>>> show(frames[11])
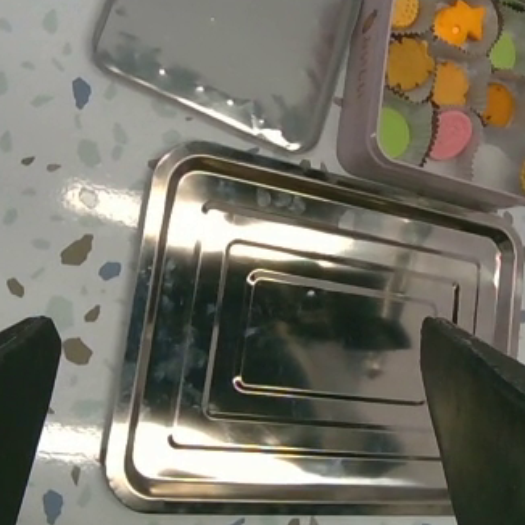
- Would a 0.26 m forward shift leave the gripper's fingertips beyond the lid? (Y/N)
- N
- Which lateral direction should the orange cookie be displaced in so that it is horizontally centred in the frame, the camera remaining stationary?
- left
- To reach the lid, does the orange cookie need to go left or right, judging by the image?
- left
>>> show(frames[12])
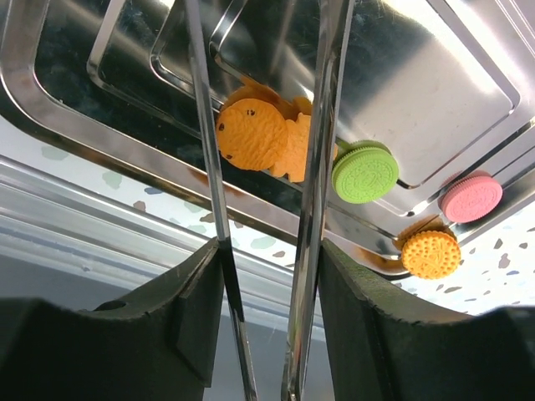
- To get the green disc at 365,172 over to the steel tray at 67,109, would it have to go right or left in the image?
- left
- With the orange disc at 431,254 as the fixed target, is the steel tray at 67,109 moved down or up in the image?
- down
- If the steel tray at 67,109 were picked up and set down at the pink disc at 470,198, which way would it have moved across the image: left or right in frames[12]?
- right
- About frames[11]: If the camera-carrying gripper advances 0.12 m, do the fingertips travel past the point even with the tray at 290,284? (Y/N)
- N
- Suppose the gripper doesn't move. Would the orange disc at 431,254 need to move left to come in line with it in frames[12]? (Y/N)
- Y
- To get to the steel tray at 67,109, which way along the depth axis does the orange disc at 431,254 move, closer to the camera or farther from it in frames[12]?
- closer
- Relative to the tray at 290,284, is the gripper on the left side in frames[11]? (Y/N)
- Y
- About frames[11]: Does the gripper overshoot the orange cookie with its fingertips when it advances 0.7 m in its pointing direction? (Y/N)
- Y
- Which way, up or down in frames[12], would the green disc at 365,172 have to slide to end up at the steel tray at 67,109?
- up
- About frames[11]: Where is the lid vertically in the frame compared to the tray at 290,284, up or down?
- up
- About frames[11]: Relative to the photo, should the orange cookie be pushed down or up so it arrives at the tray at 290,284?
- down
